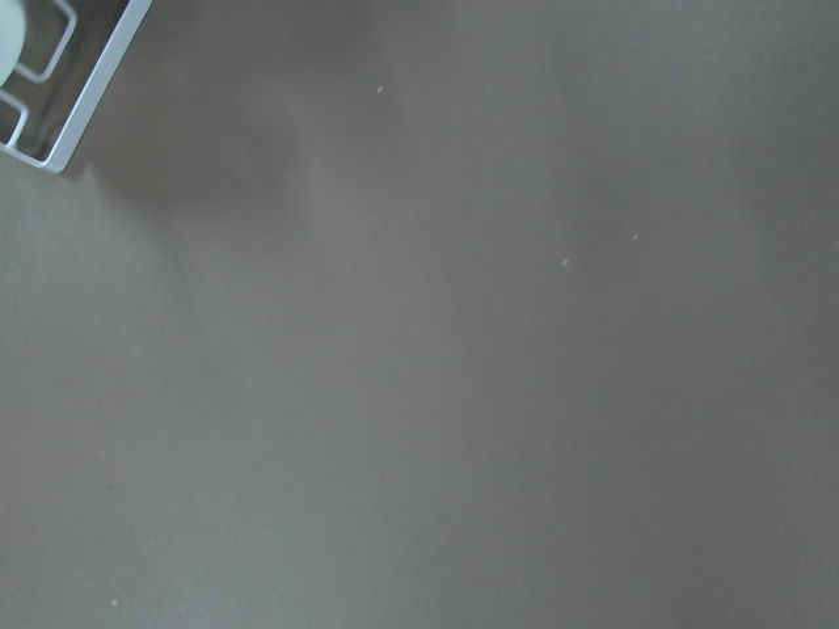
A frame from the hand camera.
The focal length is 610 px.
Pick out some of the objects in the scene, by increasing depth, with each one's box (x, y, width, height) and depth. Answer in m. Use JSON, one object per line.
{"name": "white round plate", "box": [0, 0, 26, 85], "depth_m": 0.256}
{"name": "white metal rack", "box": [0, 0, 151, 173], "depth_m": 0.338}

